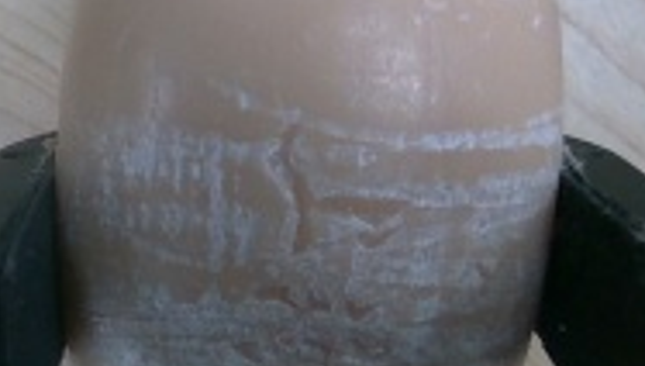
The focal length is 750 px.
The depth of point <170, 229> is 6.9 cm.
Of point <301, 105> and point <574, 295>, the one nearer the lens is point <301, 105>.
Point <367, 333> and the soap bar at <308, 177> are 1.7 cm apart.
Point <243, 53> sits 6.3 cm from the camera.
